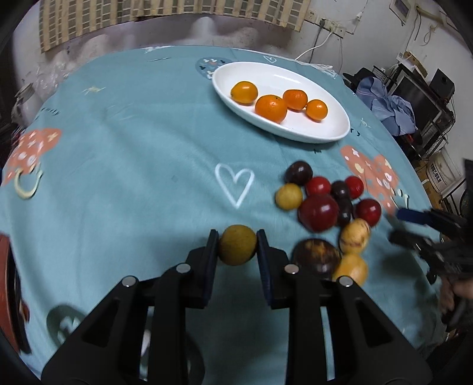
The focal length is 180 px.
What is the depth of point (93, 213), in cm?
13.5
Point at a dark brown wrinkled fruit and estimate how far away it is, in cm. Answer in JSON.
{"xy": [316, 254], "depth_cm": 13.7}
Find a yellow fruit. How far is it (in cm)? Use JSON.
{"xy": [237, 246], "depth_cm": 10.4}
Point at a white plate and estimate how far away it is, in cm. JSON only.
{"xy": [271, 79], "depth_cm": 33.3}
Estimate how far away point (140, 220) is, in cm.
14.6
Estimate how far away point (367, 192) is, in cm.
22.0
